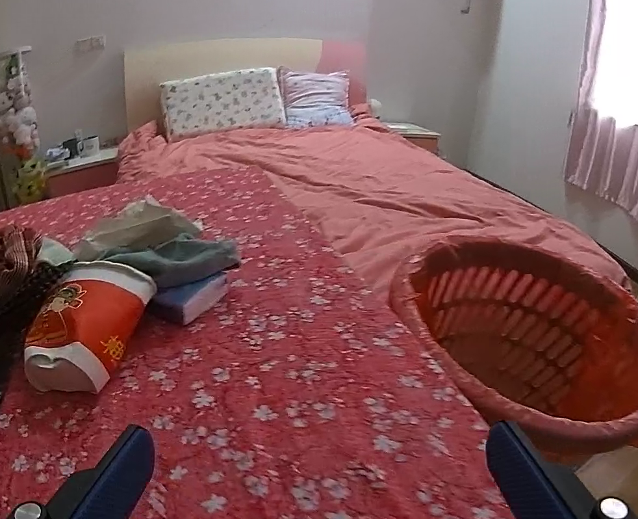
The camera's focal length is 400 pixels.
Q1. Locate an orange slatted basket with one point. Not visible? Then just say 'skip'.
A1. (538,332)

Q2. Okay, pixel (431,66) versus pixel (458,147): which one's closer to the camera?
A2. pixel (431,66)

